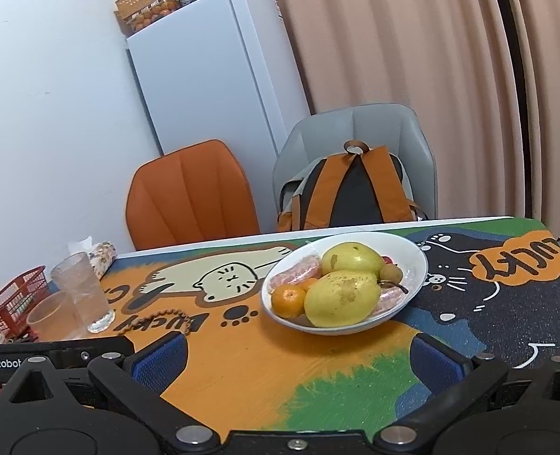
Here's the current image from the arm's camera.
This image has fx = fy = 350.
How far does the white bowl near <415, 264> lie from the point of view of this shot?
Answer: about 39.5 cm
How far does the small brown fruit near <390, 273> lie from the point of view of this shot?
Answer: about 36.9 cm
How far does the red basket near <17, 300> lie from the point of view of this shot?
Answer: about 59.9 cm
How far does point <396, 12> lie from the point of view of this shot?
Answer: about 123.1 cm
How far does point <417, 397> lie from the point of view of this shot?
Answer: about 26.5 cm
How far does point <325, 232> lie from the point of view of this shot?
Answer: about 62.5 cm
